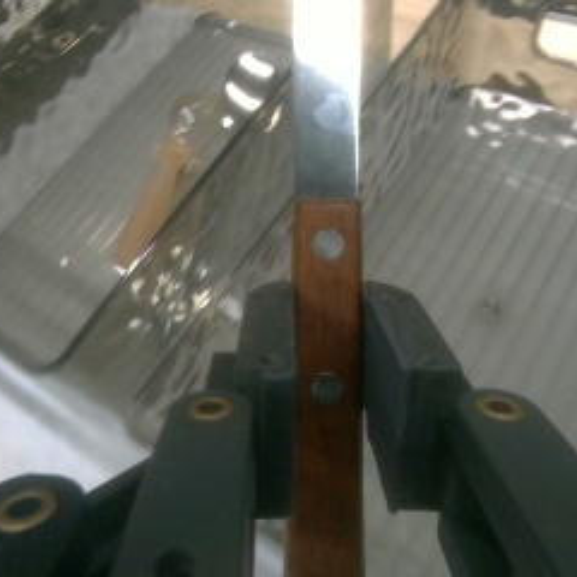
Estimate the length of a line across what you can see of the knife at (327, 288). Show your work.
True size ≈ 1.0 cm
Edges: (294, 288), (359, 288)
Size in pixels = 359 − 294 = 65 px
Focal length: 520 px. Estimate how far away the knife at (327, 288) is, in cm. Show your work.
Distance from the camera = focal length × true size / size in pixels = 520 × 1.0 / 65 = 8.0 cm
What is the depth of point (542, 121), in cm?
28.4
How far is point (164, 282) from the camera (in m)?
0.207
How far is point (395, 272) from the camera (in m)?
0.257
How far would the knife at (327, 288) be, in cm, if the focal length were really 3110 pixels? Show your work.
Distance from the camera = focal length × true size / size in pixels = 3110 × 1.0 / 65 = 47.8 cm
